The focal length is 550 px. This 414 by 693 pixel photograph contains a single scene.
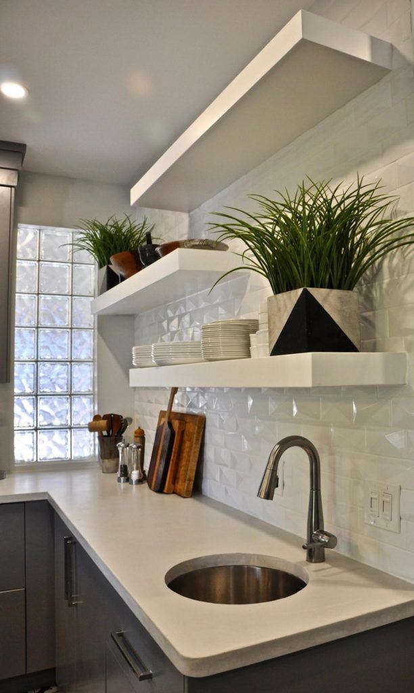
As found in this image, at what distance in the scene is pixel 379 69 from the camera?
1.39 metres

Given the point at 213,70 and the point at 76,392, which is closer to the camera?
the point at 213,70

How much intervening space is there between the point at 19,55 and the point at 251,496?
190cm

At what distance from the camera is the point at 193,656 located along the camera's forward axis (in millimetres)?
1042

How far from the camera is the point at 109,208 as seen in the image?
11.3 ft

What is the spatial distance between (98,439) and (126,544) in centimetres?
143

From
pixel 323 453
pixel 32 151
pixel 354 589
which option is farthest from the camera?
pixel 32 151

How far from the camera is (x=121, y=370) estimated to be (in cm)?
342

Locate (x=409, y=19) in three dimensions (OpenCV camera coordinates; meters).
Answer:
(0.51, -0.83, 1.38)

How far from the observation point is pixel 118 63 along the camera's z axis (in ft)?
7.01

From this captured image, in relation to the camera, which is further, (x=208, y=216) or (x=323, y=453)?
(x=208, y=216)

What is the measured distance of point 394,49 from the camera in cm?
140

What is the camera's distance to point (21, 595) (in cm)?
248

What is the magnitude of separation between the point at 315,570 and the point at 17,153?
254cm

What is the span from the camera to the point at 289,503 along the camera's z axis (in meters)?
1.83

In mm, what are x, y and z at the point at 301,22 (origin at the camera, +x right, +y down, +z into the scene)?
(215, -739, 1251)

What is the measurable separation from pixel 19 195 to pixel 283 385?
248 centimetres

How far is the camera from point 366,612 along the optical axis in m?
1.21

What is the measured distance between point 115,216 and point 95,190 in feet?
0.65

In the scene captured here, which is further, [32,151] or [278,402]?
[32,151]

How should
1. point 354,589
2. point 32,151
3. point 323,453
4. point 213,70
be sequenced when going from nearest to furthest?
1. point 354,589
2. point 323,453
3. point 213,70
4. point 32,151

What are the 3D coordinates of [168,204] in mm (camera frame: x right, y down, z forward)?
(-176, -643, 2473)

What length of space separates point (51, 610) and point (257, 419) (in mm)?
1395
